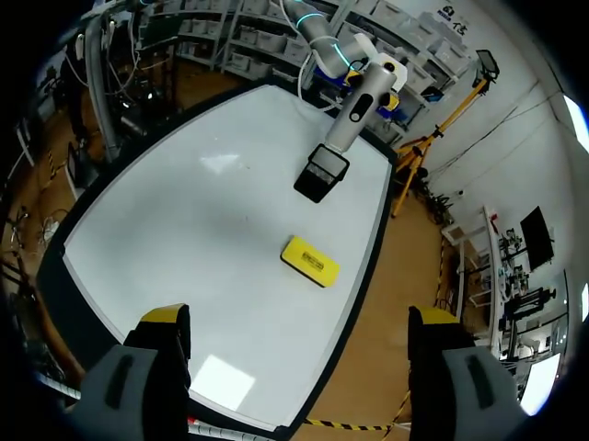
Calculate the distance from the eraser at pixel column 310, row 262 to the holder at pixel column 321, row 174. No need to be exact.
0.17 metres.
How far does the point at column 226, row 249 lie from the point of view of this shot? No need to be exact.
0.33 metres.
How far does the holder at pixel column 321, row 174 lie from the point of view of this shot? No need to be exact.
0.37 metres.
Report the depth value at the eraser at pixel column 310, row 262. No need to be exact.
0.35 metres.
